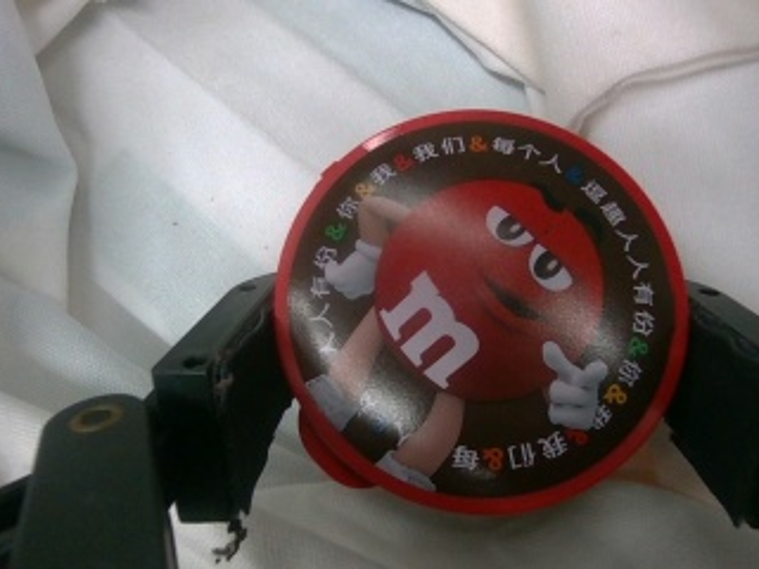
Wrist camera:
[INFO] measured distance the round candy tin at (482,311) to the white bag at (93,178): 5.8 inches.
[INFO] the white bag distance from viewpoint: 6.5 inches.
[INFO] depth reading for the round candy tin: 3.2 inches.
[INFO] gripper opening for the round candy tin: 2.5 inches.
